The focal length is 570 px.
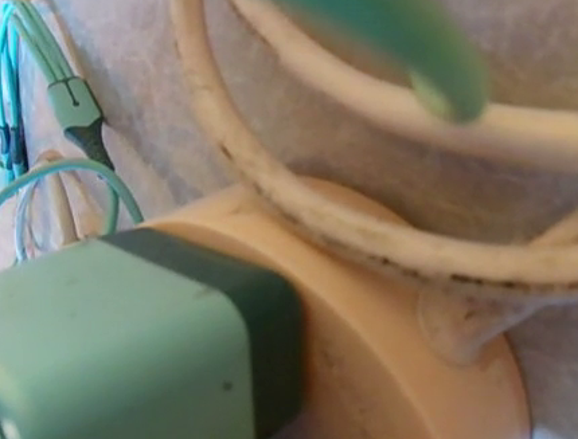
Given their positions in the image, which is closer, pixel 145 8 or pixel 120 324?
pixel 120 324

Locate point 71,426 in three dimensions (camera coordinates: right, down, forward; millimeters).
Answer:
(-25, 23, 57)

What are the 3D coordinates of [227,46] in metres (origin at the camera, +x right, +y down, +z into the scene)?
(-0.014, -0.038, 0.121)

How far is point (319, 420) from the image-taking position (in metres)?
0.088

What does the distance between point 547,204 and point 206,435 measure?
0.193 ft

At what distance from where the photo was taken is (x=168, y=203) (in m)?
0.165

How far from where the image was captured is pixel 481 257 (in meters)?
0.066

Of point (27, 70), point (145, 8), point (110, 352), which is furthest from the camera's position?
point (27, 70)

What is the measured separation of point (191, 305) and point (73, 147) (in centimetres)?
16.3

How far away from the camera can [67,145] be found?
218 mm

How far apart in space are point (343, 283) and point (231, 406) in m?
0.024

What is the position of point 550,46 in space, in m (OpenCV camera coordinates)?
(0.036, -0.024, 0.069)

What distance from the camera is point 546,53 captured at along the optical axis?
70 millimetres

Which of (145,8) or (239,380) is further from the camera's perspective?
(145,8)

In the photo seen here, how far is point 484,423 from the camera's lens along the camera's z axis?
8.0 centimetres

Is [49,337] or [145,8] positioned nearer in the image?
[49,337]

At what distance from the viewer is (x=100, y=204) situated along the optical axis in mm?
209

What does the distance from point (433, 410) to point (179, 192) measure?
104 millimetres

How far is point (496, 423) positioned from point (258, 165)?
57 mm

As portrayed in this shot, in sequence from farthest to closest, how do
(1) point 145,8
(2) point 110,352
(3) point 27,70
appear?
1. (3) point 27,70
2. (1) point 145,8
3. (2) point 110,352

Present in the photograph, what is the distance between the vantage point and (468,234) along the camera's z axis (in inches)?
3.60

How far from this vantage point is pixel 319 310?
0.080m

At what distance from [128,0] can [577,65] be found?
0.123 meters
